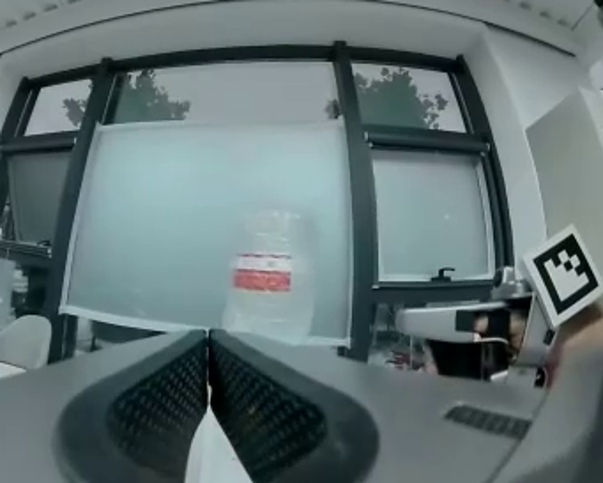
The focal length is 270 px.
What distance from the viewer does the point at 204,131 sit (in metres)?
1.41

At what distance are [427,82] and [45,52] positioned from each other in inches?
111.44

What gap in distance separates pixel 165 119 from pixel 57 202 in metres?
0.94

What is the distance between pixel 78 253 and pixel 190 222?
73.8cm

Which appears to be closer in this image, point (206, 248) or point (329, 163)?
point (206, 248)

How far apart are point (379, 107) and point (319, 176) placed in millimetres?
652

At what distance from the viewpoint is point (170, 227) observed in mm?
1316

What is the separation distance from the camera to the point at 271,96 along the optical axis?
1.53 meters

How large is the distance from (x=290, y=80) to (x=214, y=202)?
947 mm

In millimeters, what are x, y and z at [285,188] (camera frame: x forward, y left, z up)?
(1431, 78, 281)

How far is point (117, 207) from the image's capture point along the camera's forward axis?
4.196 feet

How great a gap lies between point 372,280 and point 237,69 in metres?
1.51

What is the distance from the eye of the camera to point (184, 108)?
1.44m

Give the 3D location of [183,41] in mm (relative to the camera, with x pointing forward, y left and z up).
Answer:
(1348, 694, 1333)

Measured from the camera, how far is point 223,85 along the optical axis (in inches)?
58.99

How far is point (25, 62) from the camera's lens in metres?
1.04

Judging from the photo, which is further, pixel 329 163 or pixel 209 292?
pixel 329 163

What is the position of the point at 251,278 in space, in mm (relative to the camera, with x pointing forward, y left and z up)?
(738, 132, -104)

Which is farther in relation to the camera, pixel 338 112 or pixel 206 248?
pixel 338 112

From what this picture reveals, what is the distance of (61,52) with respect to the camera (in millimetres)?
1098

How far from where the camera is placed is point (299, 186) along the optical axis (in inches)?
56.85
